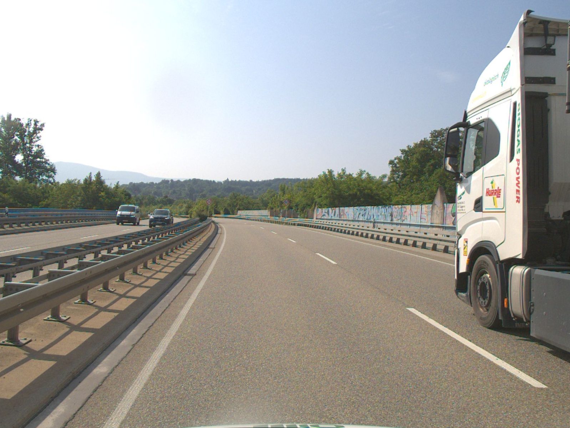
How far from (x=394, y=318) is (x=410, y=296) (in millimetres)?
2308

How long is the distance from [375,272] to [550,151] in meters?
8.86

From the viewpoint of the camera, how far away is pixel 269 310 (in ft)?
29.6

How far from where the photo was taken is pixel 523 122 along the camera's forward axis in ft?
23.9

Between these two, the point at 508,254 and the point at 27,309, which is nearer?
the point at 27,309

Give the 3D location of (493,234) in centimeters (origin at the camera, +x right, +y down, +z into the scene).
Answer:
(290, 28, 810)

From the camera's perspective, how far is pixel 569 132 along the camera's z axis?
6.38 metres

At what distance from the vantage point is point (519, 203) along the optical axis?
7217 millimetres

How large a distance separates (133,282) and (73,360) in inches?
228

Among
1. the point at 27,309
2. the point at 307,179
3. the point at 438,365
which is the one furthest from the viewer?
the point at 307,179

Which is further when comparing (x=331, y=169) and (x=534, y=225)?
(x=331, y=169)

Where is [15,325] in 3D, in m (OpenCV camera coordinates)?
(-2.40, 0.94, 5.06)

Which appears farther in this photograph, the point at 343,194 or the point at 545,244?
the point at 343,194

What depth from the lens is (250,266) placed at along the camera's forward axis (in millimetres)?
16243

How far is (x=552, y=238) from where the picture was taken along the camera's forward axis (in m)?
6.47

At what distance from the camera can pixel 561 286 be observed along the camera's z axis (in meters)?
6.26

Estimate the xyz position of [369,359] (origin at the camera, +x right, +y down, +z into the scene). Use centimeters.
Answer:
(90, 147, 615)

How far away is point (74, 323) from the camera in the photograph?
23.6 feet

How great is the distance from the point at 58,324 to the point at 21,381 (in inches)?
93.5

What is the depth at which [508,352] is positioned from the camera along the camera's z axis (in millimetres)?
6600

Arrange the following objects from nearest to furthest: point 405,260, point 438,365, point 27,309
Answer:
1. point 27,309
2. point 438,365
3. point 405,260

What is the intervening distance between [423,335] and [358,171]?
63.6m

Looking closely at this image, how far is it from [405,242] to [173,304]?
19850 mm
